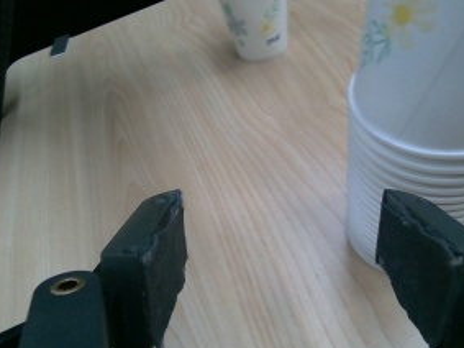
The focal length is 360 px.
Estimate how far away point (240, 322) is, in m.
0.203
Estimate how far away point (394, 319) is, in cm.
18.7
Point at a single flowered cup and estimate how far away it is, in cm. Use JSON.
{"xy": [254, 28], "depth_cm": 32.9}
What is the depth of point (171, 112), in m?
0.337
